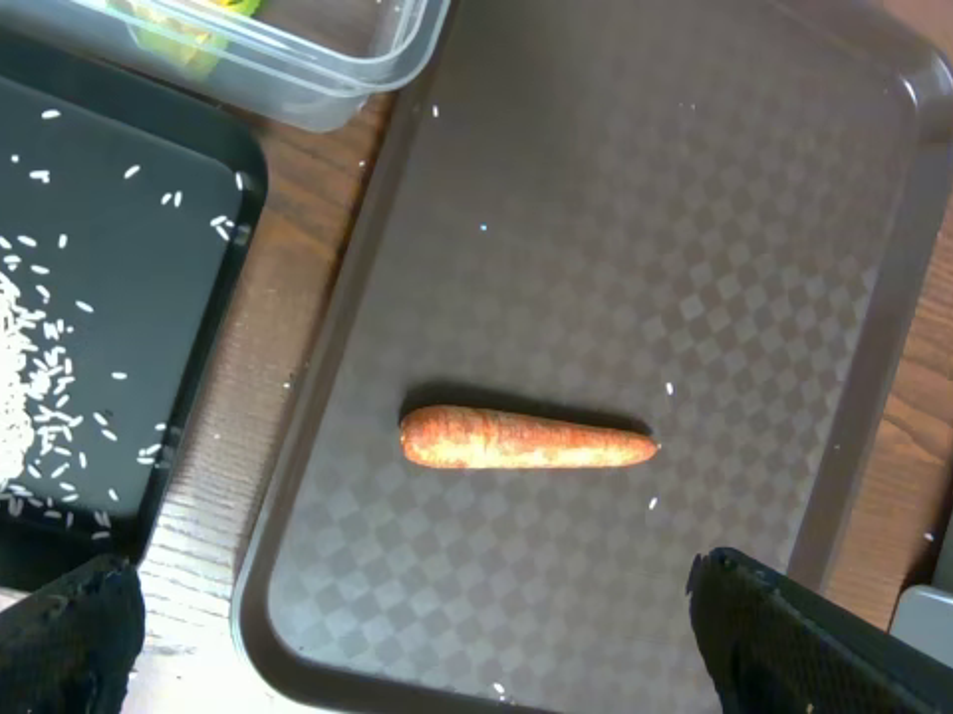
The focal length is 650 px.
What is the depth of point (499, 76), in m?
0.300
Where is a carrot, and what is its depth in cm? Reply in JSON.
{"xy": [457, 437], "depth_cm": 28.2}
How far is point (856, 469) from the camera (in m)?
0.363
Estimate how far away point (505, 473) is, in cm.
31.2
